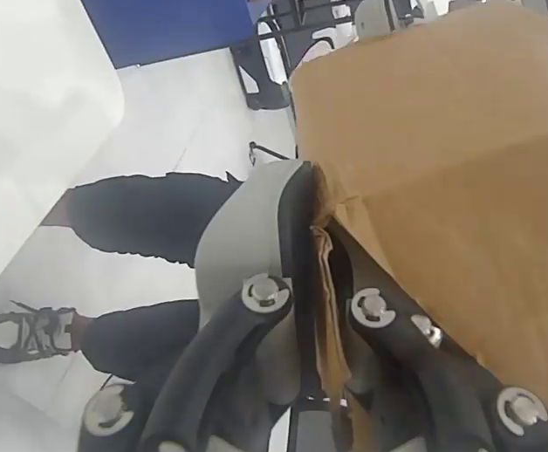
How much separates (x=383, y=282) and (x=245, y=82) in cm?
348.0

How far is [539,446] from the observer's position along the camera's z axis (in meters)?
0.064

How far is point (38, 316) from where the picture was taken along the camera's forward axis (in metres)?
1.117

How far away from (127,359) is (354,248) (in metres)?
0.974

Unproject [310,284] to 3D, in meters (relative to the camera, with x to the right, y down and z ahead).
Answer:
(0.010, 0.015, 0.111)

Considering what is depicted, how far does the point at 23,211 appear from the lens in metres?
0.365

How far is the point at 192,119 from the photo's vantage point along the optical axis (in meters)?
2.338

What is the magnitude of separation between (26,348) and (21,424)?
422 millimetres

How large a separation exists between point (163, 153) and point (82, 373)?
102.2 cm

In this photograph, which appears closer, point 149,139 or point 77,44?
point 77,44

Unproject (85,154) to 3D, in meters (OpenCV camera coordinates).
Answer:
(-0.195, -0.074, 0.448)

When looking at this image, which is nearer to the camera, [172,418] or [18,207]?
[172,418]

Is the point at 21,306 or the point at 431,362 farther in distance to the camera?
the point at 21,306

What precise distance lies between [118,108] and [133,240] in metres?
0.481

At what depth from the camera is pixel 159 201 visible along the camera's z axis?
903 millimetres

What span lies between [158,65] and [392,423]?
2.226 m

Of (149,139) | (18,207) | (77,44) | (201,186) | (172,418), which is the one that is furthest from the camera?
(149,139)

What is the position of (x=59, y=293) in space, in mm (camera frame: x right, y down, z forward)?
(-622, 196, 1285)

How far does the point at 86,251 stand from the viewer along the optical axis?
1413mm

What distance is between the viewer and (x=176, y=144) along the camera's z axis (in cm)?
211.1

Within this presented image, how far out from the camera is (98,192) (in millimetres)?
985

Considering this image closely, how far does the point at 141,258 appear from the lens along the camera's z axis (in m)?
1.692

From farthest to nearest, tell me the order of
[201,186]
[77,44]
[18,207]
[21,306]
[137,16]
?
[21,306], [201,186], [137,16], [77,44], [18,207]
